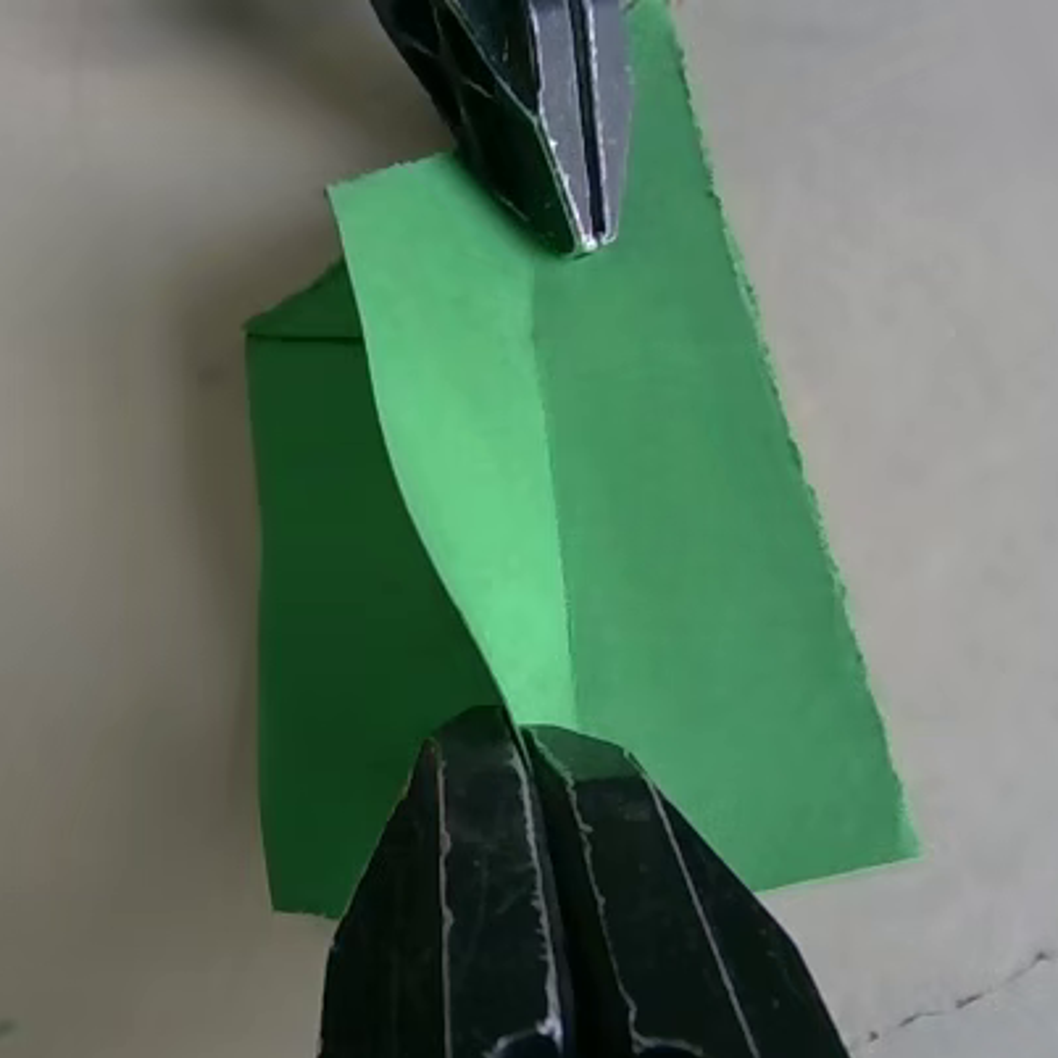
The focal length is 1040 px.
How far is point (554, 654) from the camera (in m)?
0.117
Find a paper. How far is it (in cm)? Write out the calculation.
Location: (611, 514)
Edge pixels: (263, 582), (785, 424)
Span in the image = √((785 − 263)² + (582 − 424)²) = 545 px
True span ≈ 6.9 cm
Depth = focal length × true span ÷ span in the image = 1040 × 6.9 ÷ 545 = 13.2 cm
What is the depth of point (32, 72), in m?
0.146
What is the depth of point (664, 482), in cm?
12.8
